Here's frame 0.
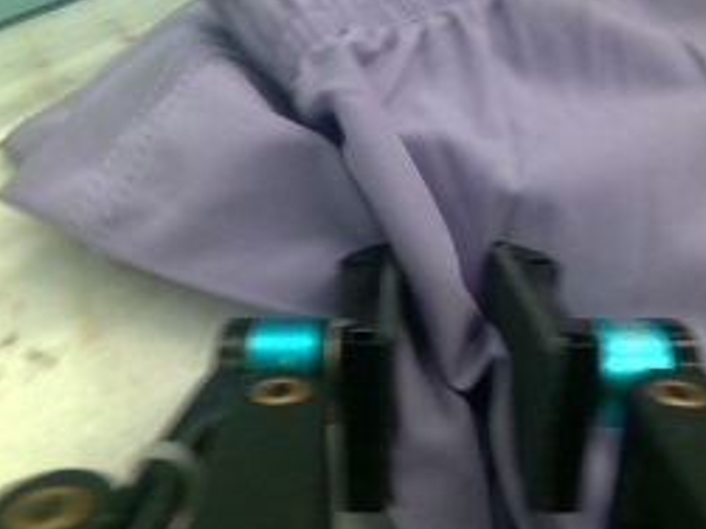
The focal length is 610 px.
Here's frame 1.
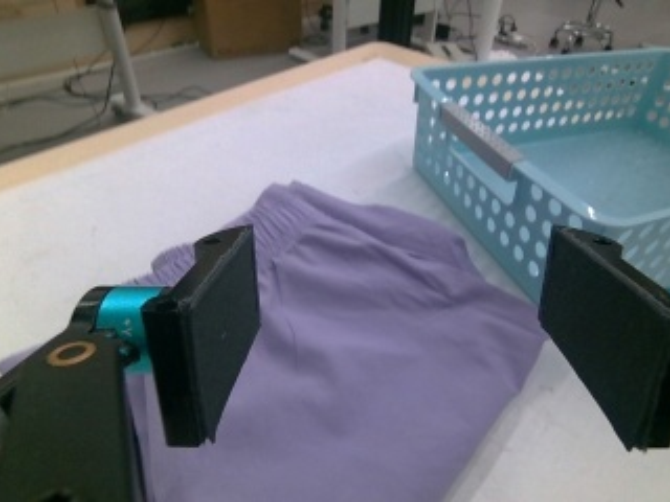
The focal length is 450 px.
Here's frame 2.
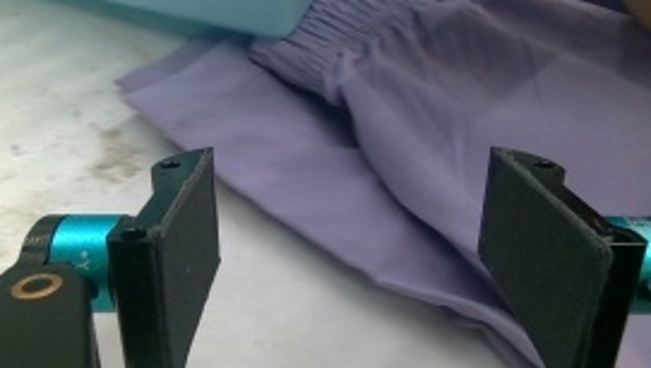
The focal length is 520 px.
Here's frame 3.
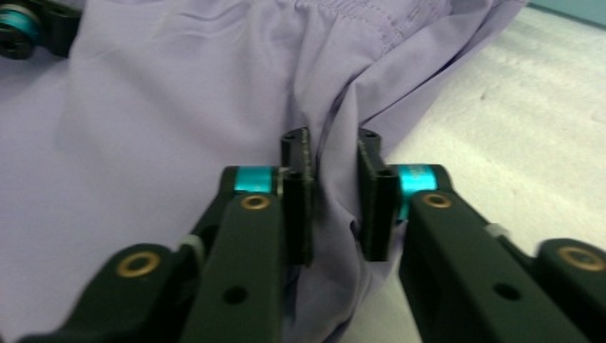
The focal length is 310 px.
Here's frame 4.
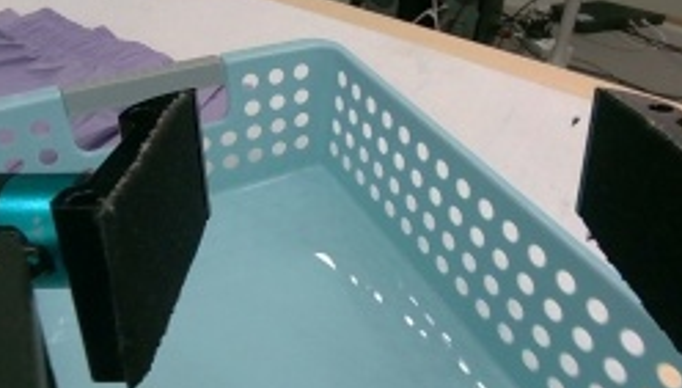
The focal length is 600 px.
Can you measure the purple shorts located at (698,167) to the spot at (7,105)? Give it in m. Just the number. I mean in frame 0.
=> 0.148
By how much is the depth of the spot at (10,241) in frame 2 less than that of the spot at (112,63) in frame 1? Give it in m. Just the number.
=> 2.125
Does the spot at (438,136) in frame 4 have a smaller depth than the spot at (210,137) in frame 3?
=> no
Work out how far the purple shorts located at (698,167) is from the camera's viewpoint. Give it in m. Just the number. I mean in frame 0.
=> 0.120
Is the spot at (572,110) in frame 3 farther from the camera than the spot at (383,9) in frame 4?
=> no
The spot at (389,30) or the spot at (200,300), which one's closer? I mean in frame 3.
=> spot at (200,300)
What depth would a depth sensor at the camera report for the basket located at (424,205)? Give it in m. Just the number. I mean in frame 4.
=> 0.286
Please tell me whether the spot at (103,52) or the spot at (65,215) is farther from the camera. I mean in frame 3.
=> spot at (103,52)
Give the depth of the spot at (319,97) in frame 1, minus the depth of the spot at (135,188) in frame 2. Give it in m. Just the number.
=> 0.356
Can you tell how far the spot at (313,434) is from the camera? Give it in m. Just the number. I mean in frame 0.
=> 0.063
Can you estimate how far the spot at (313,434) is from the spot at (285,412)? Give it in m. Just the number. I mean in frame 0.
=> 0.005
